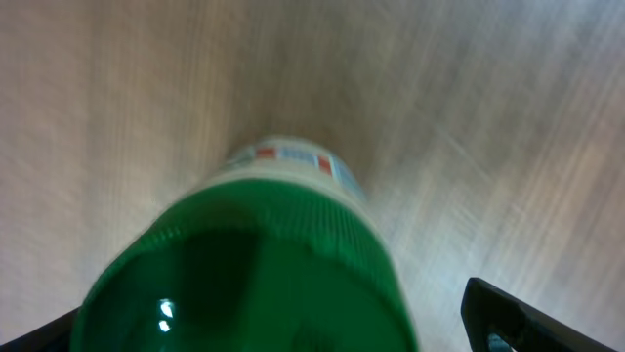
Verify: the surface at (250,16) has smaller depth from the camera than the green cap located at (254,274). Answer yes or no.

No.

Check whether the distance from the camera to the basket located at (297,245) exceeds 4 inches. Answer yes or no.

I don't see the basket anywhere in the frame.

If I'm looking through this camera, how far away is the surface at (442,127)? Reply in plain English.

Maybe 5.1 inches.

